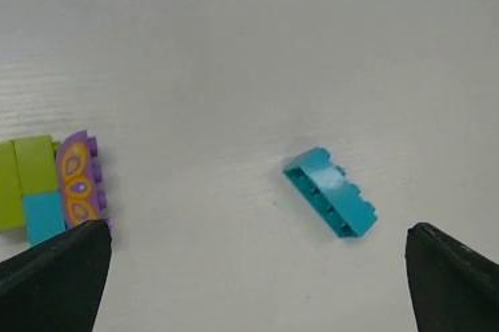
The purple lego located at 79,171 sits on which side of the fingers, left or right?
Should be left.

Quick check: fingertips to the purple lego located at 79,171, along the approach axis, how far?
Close to 10.1 cm.

